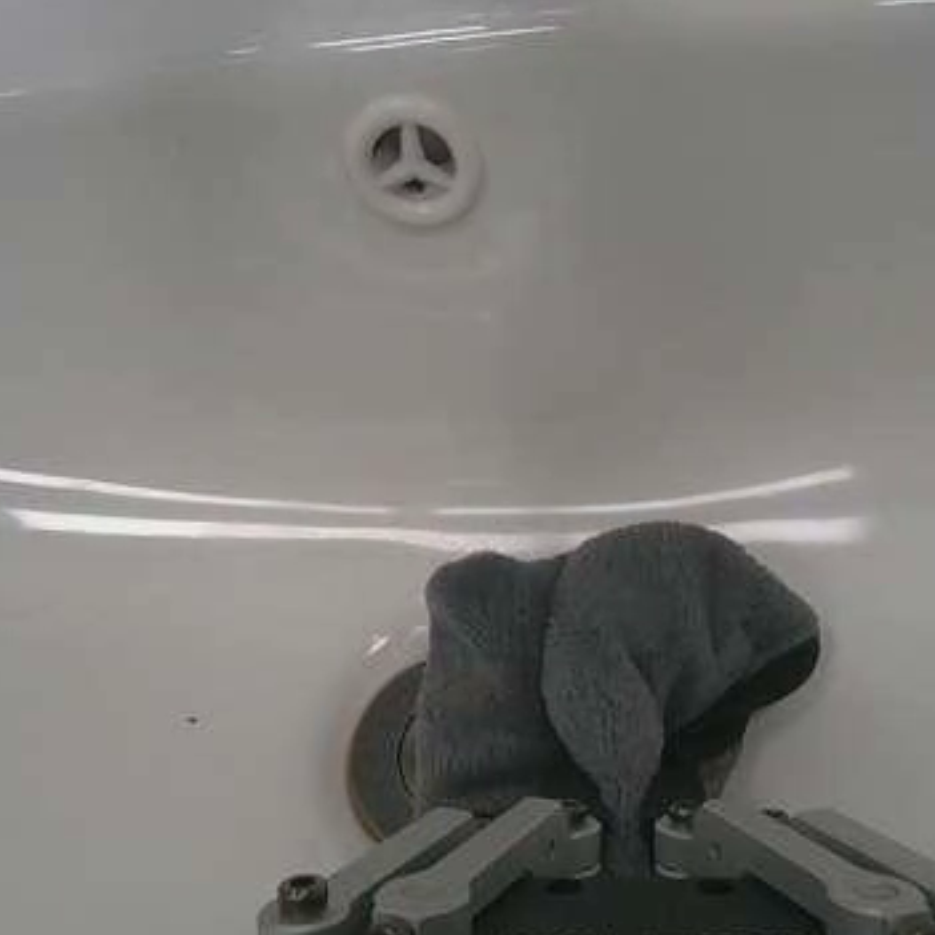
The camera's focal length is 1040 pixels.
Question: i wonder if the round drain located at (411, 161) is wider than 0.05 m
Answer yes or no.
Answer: no

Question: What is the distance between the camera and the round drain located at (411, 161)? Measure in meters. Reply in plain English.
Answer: That's 0.218 m.

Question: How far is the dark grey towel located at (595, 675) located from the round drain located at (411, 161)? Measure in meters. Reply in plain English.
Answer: Straight line: 0.115 m.

